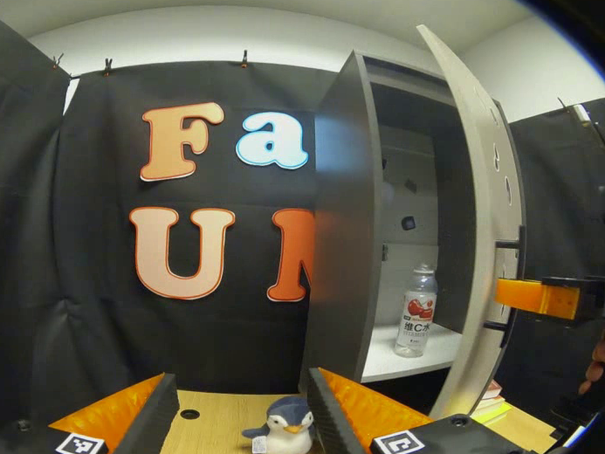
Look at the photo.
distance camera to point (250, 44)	41.4 inches
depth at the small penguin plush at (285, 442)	19.4 inches
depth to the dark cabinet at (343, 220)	23.0 inches
